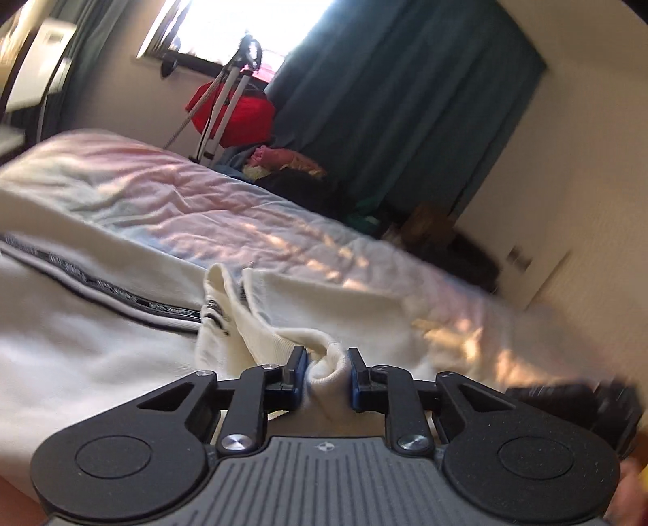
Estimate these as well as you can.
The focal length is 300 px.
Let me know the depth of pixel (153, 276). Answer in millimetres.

Approx. 242 millimetres

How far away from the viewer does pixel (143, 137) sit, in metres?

Approx. 1.297 metres

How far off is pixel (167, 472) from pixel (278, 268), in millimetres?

Approx. 415 millimetres

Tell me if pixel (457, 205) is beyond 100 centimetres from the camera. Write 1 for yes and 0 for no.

1

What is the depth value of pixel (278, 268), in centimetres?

Approx. 45.4 centimetres

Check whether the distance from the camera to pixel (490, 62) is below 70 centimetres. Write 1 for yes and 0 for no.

0

